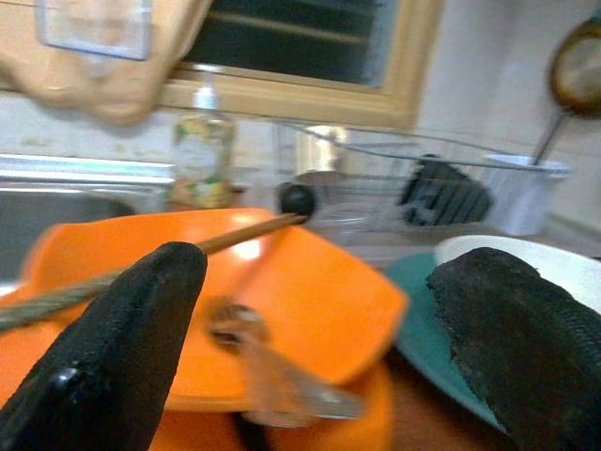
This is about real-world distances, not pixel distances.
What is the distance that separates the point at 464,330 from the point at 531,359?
0.018 m

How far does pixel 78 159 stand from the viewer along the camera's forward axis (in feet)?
1.874

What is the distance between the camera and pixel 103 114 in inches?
21.75

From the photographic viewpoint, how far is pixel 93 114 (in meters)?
0.552

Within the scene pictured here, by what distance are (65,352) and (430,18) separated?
0.766 m

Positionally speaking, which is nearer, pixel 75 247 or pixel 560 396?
pixel 560 396

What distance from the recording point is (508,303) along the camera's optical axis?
7.4cm

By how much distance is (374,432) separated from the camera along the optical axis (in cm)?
19.1

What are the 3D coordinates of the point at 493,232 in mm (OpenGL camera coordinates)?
(268, -15, -526)

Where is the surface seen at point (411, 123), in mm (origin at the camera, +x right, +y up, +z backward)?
(212, 188, -723)

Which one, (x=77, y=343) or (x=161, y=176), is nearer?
(x=77, y=343)

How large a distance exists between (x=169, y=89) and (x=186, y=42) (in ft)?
0.246

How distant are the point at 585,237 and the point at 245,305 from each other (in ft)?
1.792

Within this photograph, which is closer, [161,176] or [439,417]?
[439,417]

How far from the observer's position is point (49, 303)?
0.525 ft

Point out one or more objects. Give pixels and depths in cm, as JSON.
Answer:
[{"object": "utensil", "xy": [86, 289], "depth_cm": 17.2}]

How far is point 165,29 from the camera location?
540 mm

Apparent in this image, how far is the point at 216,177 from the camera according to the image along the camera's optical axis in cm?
50.4
